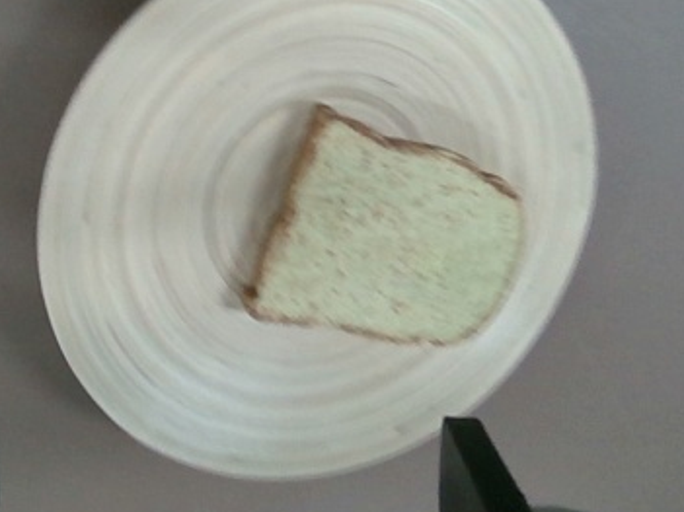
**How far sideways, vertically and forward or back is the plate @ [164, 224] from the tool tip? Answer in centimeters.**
left 4.1 cm, up 1.8 cm, forward 22.2 cm

